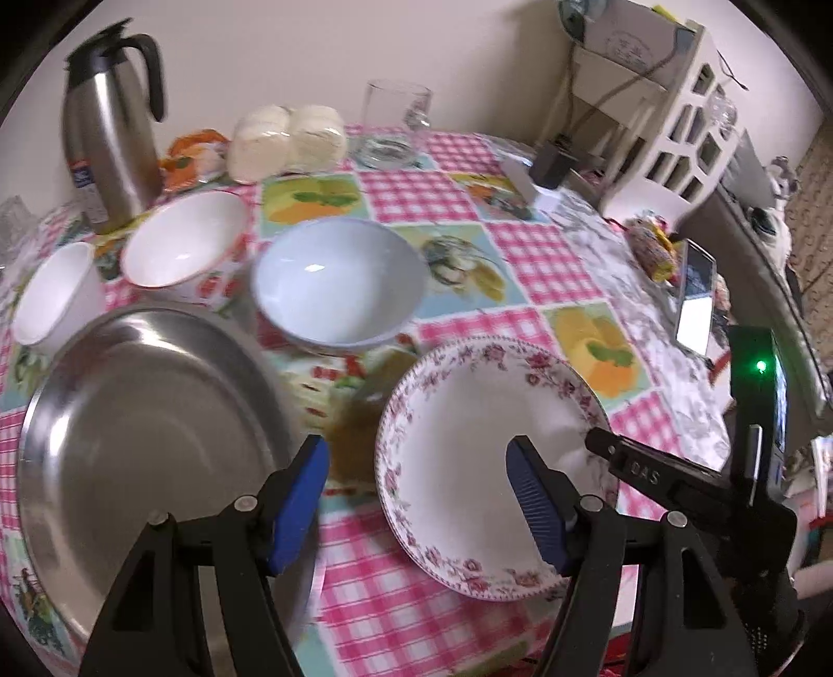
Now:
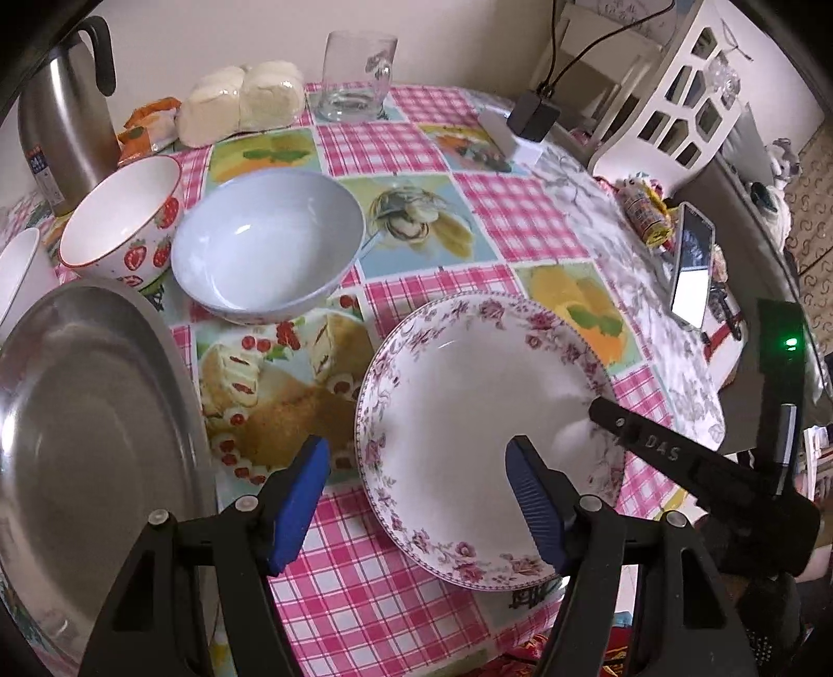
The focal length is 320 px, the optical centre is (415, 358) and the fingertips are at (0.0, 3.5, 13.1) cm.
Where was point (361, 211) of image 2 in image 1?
[422, 264]
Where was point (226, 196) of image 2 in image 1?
[297, 239]
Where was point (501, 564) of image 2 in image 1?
[504, 577]
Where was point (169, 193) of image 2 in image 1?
[239, 231]
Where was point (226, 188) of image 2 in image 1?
[296, 231]
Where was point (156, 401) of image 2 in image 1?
[237, 416]
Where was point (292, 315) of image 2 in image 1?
[362, 350]
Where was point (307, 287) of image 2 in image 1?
[376, 326]
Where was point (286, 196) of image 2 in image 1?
[350, 243]
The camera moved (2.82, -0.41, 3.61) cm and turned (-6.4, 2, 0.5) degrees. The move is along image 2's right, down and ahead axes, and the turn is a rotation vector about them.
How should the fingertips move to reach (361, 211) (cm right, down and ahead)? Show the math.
Match in image 1: (422, 264)
Lens distortion: too large to triangulate
Estimated depth ≈ 17.0 cm
Right of the camera ≈ -3.1 cm
Down from the camera ≈ -8.5 cm
Offset = (right, down, depth) - fingertips = (-3.1, -8.5, 17.0) - (0.0, 3.5, 13.1) = (-3.1, -12.0, 3.9) cm
If I closed now, would that point be between the fingertips? no
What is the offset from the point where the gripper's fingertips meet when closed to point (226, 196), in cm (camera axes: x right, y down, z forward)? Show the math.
Match in image 1: (297, 239)
Lens distortion: too large to triangulate
Estimated depth ≈ 16.1 cm
Right of the camera ≈ -12.2 cm
Down from the camera ≈ -10.4 cm
Offset = (right, down, depth) - fingertips = (-12.2, -10.4, 16.1) - (0.0, 3.5, 13.1) = (-12.2, -13.9, 3.0) cm
If I closed now, would that point be between the fingertips? no
